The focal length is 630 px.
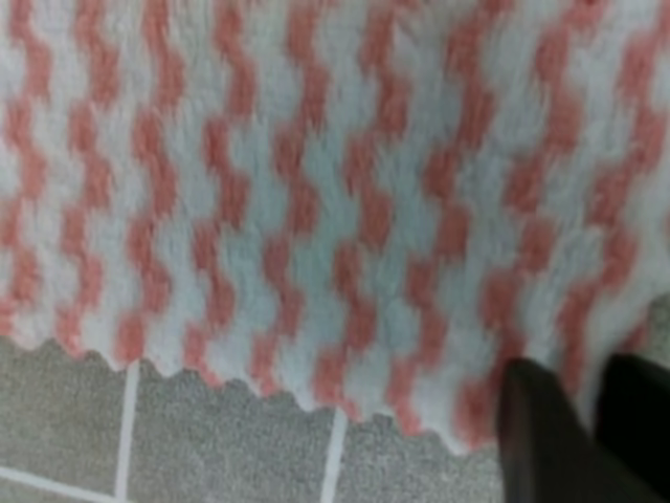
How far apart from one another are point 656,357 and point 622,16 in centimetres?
6.5

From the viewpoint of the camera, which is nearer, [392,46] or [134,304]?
[392,46]

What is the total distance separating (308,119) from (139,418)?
8.0 centimetres

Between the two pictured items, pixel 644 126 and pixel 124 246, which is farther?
pixel 124 246

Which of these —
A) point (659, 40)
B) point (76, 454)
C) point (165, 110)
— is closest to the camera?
point (659, 40)

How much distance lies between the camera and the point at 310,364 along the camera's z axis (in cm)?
13.7

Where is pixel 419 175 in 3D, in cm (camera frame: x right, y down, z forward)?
(2.0, -2.0, 13.2)

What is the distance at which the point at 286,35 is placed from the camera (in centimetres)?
12.3

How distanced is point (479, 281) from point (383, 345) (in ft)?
0.080

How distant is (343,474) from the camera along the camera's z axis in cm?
14.3

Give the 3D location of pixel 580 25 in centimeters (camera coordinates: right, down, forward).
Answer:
(4.5, -4.3, 11.3)

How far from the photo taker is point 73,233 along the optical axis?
0.465 feet

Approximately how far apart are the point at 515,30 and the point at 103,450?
0.424 ft

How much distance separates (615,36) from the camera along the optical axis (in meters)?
0.112

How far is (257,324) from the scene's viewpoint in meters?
0.137

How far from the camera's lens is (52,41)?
13.2 centimetres

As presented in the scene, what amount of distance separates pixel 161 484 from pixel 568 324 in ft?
0.329

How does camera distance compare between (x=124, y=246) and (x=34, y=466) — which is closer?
(x=124, y=246)

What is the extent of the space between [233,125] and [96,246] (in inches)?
1.65

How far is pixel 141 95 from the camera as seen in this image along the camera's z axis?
0.433ft

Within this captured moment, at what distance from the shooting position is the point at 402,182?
133 mm

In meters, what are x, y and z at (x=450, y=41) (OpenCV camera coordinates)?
(0.023, -0.042, 0.117)

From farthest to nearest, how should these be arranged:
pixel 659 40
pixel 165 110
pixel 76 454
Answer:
pixel 76 454, pixel 165 110, pixel 659 40
